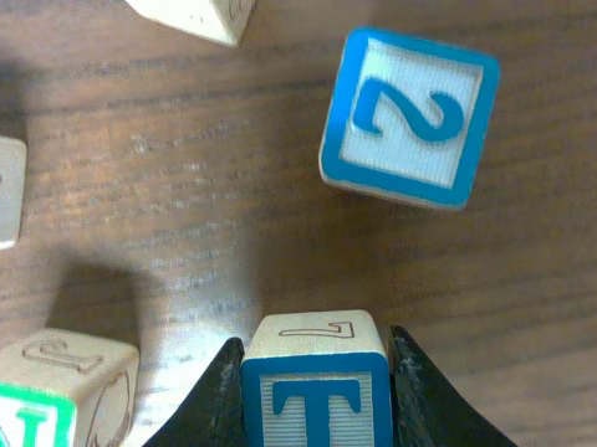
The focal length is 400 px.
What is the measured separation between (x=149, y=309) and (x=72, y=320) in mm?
23

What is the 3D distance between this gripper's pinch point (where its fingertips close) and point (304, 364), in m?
0.015

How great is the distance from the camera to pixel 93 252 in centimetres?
11.5

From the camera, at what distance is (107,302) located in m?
0.116

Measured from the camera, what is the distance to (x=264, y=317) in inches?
4.42

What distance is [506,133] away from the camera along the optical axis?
0.106m

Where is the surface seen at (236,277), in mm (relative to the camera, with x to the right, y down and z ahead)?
(-17, 15, 113)

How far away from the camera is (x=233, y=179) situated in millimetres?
111

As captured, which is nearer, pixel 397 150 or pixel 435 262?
pixel 397 150

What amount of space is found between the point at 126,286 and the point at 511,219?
0.108m

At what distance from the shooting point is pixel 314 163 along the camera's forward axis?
0.360ft

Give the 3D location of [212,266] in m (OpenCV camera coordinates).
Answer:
(-0.024, 0.012, 0.113)

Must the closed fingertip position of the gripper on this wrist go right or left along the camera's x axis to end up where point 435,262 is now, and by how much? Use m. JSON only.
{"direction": "right", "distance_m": 0.036}

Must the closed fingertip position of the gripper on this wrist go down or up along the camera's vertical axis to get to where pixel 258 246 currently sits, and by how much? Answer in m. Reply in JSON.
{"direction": "up", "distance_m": 0.028}

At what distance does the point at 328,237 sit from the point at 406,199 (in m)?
0.033

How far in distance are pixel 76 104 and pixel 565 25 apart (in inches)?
5.26

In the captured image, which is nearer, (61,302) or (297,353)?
(297,353)

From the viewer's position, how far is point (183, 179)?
0.112 meters

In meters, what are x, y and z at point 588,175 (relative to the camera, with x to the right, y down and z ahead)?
(0.077, -0.013, 0.105)

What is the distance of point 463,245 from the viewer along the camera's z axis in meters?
0.108

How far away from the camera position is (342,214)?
0.110m

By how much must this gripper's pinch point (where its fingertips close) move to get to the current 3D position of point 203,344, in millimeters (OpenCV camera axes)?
(-28, 0, 20)

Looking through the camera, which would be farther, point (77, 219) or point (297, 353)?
point (77, 219)

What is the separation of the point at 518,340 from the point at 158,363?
0.331ft

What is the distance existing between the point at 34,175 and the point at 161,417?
0.258 feet
